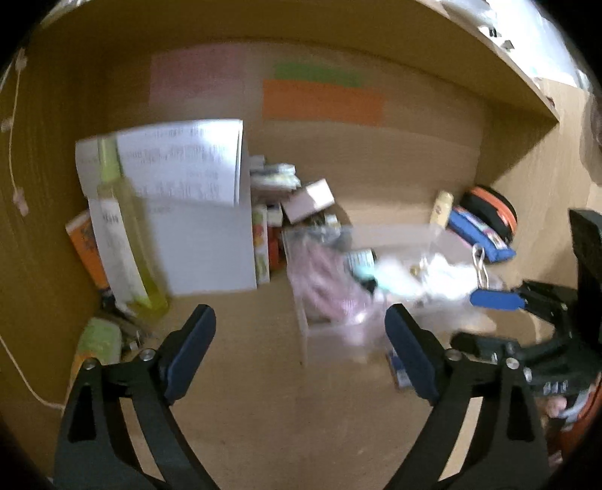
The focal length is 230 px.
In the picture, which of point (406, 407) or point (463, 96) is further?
point (463, 96)

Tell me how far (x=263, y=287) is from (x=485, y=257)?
0.416 meters

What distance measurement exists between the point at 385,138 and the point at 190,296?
0.411 metres

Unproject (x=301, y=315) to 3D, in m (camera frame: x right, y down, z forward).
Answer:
(0.001, 0.058, 0.181)

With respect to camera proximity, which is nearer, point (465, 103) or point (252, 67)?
point (252, 67)

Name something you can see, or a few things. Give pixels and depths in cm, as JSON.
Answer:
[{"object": "box", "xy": [324, 339], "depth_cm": 18.1}, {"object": "white paper holder", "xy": [203, 241], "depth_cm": 25.7}, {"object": "yellow-green bottle", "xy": [124, 234], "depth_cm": 18.2}]

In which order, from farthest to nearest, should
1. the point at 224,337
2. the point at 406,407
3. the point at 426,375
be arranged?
the point at 224,337, the point at 406,407, the point at 426,375

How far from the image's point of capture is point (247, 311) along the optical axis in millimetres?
272

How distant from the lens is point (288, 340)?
24.0cm

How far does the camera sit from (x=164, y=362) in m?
0.064

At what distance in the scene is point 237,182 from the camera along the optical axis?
0.599 feet

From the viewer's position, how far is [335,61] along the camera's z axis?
28.0cm

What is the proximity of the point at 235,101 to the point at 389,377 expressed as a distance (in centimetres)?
40.5

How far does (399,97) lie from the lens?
0.330 meters

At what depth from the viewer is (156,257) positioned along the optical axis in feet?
0.816

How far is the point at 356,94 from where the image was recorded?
31.7 centimetres

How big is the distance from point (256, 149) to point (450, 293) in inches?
13.09

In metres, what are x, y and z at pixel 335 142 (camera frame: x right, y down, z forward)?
(0.059, -0.169, 0.356)
